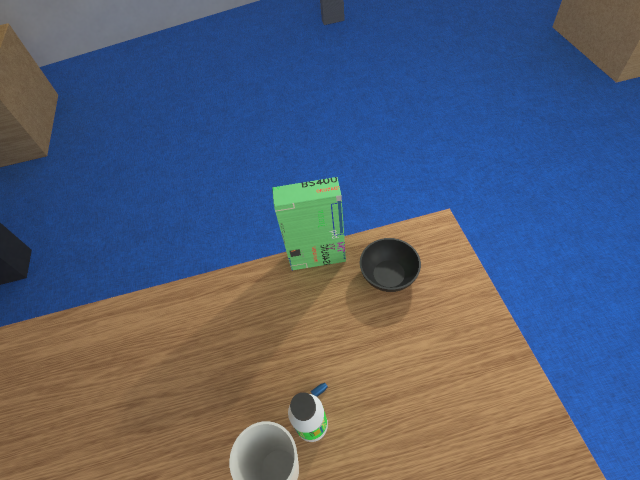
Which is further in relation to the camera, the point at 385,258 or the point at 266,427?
the point at 385,258

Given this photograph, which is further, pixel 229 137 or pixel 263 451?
pixel 229 137

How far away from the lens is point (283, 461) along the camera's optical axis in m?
0.563

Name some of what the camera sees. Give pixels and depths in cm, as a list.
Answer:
- bottle [308, 417]: 49.9 cm
- box [311, 222]: 63.6 cm

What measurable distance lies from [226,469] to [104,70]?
251.3 cm

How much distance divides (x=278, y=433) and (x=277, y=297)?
0.791 ft

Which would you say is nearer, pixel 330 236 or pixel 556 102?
pixel 330 236

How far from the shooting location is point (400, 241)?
27.81 inches

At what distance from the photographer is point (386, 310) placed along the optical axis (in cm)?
67.9

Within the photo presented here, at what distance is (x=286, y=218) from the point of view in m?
0.620

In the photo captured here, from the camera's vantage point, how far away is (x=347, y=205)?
1.694 meters

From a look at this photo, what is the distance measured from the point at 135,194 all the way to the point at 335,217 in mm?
1464

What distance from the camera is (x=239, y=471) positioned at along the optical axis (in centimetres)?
48.7

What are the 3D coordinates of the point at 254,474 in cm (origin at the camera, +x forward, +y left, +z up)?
(53.2, 8.2, -29.4)

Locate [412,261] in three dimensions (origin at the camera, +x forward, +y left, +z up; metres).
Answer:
(0.703, -0.153, -0.036)

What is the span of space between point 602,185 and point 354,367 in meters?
1.504

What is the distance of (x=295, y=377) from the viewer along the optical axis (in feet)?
2.067

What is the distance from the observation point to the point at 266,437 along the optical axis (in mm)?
529
